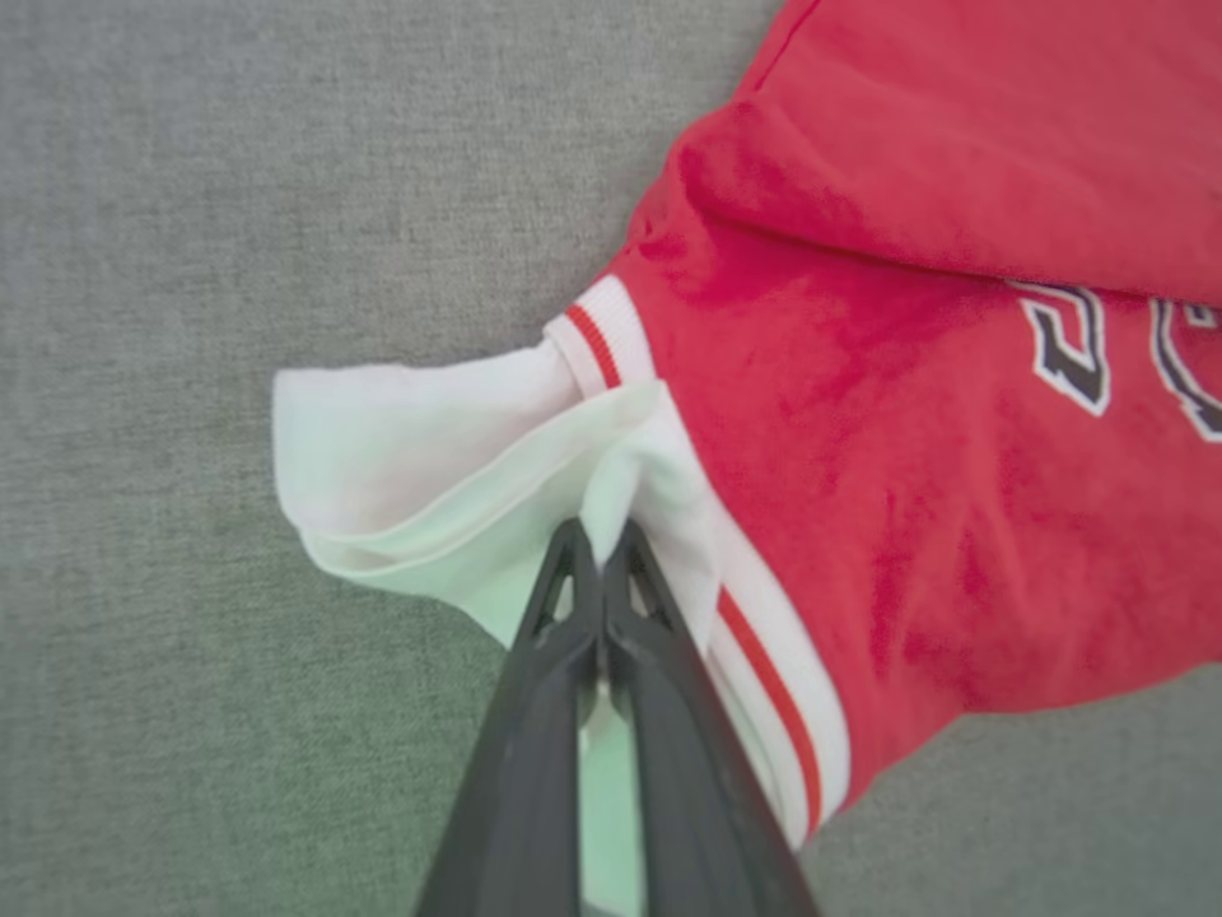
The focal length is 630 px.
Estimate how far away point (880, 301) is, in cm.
13.7
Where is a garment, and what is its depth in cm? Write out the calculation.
Location: (1044, 469)
Opposite edges: (758, 57), (1010, 709)
Apparent span = sqrt((1010 - 758)^2 + (709 - 57)^2) = 699 px
Real span: about 15.7 cm
Distance = focal length * real span / apparent span = 630 * 15.7 / 699 = 14.2 cm
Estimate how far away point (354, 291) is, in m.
0.13
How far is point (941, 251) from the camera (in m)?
0.13
